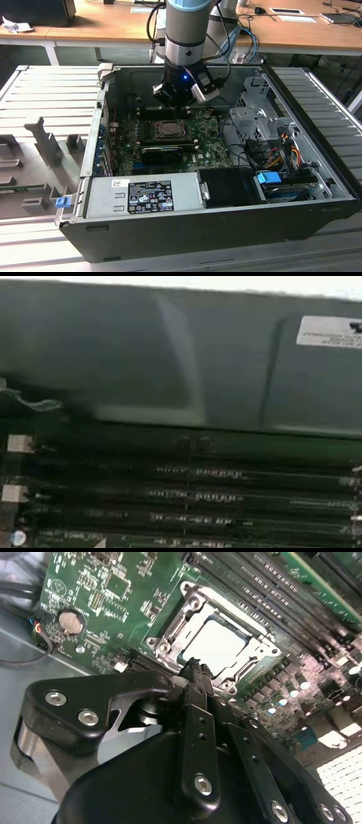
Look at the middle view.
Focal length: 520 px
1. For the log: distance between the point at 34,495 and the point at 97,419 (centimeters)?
roughly 4.2cm
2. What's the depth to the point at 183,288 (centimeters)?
roughly 7.8cm
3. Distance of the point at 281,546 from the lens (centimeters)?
roughly 20.8cm
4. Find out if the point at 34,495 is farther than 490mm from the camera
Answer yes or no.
no
